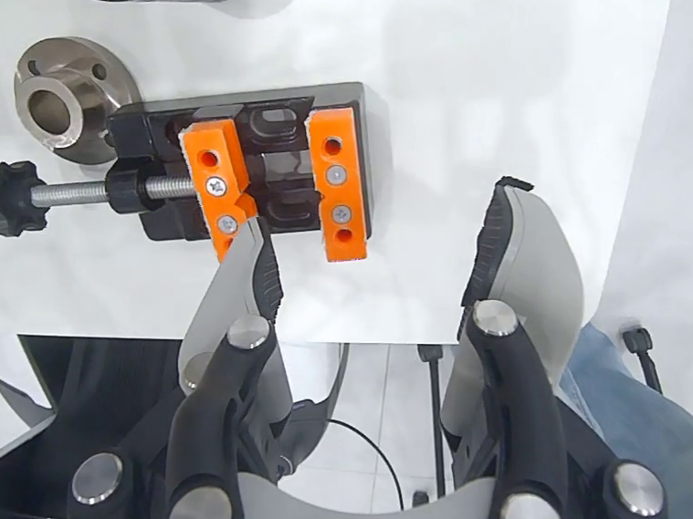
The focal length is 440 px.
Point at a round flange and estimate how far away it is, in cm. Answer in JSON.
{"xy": [68, 82], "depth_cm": 17.6}
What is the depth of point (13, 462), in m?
0.52
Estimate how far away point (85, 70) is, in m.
0.18
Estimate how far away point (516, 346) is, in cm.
7.8
